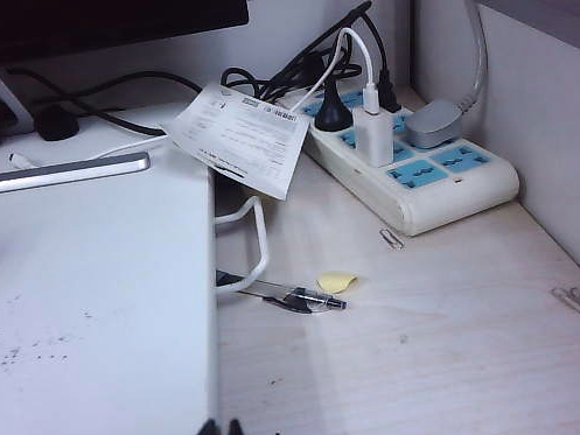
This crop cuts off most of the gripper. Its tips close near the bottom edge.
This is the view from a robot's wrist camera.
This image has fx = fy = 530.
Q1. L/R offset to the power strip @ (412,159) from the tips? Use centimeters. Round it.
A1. Right by 11 centimeters

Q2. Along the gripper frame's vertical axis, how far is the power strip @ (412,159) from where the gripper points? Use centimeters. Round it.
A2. Down by 10 centimeters

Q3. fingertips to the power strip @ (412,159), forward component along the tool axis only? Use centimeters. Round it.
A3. Roughly 33 centimeters

